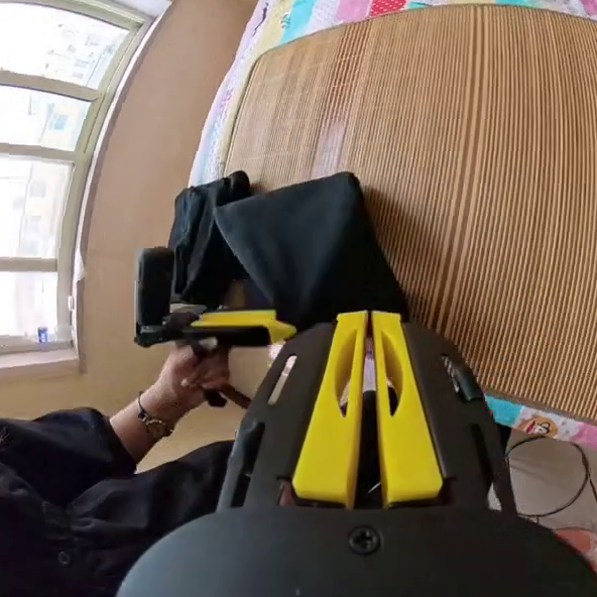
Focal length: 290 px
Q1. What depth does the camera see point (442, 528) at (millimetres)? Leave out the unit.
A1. 38

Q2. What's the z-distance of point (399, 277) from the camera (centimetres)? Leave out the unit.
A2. 40.9

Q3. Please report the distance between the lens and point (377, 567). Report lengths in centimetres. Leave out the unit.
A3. 3.5

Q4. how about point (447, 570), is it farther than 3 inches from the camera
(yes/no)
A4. No

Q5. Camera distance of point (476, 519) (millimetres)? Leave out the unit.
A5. 37

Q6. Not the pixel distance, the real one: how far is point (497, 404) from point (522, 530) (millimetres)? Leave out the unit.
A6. 364

